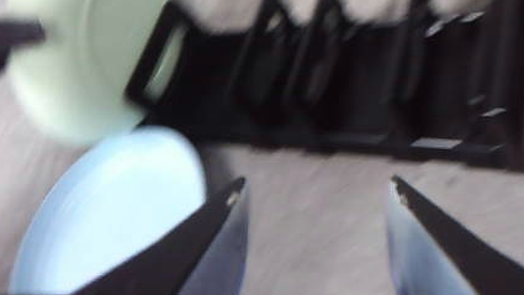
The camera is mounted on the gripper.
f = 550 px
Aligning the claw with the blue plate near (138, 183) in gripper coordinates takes 16.1 centimeters left and 19.1 centimeters down.
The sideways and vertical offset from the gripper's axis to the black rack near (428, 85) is 8.0 centimeters right and 7.5 centimeters down.
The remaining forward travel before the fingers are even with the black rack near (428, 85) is 25.9 centimeters.
